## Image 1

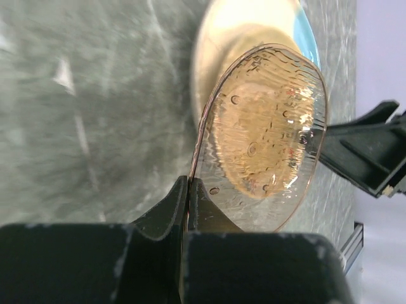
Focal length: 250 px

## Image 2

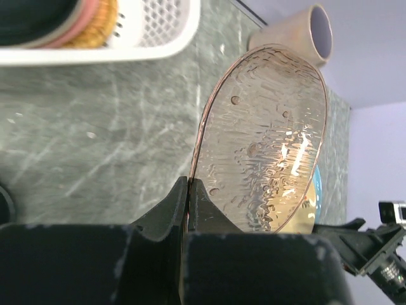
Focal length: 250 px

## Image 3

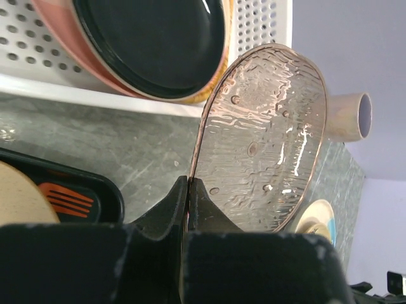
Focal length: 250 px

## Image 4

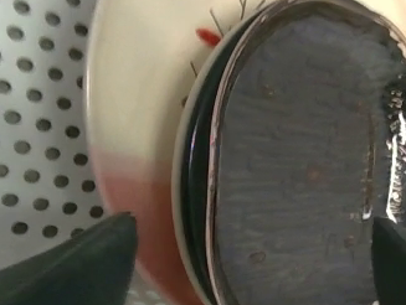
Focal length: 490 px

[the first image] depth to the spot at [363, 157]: 23 centimeters
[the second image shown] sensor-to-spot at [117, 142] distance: 28 centimeters
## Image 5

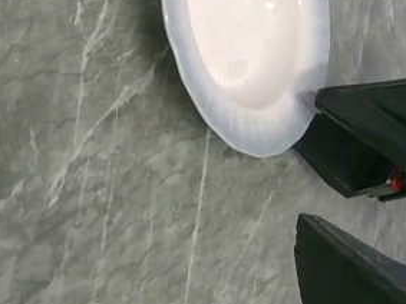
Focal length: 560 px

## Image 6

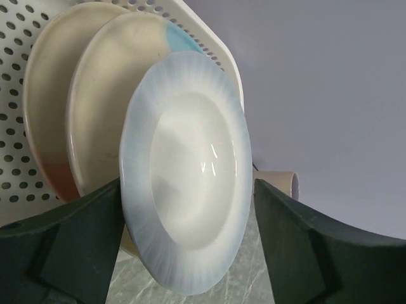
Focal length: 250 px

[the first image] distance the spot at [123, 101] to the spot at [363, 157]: 22 centimeters
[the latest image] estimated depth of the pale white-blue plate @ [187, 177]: 22 centimeters
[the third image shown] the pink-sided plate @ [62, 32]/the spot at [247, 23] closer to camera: The pink-sided plate @ [62, 32]
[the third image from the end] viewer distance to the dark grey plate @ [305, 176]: 20 centimeters
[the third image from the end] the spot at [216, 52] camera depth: 17 centimeters
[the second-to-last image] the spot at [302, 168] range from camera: 45 centimeters
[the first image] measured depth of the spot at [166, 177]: 23 centimeters
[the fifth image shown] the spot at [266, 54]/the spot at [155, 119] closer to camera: The spot at [155, 119]
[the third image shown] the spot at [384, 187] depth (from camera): 84 centimeters
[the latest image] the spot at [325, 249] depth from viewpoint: 6 centimeters
